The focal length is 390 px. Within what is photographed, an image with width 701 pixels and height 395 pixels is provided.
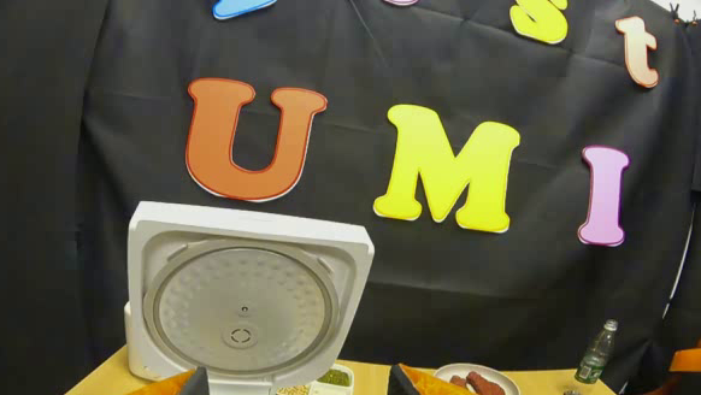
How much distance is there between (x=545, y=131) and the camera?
865 mm

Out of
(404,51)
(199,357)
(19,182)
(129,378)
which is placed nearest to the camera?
(199,357)

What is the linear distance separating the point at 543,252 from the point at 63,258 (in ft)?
3.747

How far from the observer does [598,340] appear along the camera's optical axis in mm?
603

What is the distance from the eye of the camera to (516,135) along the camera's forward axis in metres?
0.866

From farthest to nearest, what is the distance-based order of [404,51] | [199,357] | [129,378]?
[404,51] → [129,378] → [199,357]

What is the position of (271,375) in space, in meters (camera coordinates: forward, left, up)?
(0.393, 0.087, -0.233)

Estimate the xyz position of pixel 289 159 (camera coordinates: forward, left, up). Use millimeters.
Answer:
(827, 132, 94)

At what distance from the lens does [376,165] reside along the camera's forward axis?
85.1cm

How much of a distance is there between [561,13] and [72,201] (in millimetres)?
1352

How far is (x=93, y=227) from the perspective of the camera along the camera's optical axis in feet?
2.473

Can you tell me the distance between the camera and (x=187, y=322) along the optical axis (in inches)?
13.46

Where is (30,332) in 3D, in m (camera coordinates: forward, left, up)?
(0.584, 0.706, -0.345)

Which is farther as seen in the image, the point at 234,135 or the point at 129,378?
the point at 234,135

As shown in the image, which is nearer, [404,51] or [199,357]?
[199,357]

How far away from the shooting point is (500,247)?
0.867 meters

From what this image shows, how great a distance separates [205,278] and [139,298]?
0.070 meters

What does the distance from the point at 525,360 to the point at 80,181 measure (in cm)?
122.4

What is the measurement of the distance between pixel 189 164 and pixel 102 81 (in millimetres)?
319

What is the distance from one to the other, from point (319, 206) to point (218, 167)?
244 millimetres

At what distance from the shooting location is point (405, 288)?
85.5 centimetres

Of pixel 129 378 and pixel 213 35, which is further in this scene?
pixel 213 35

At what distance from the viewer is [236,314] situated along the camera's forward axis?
355mm
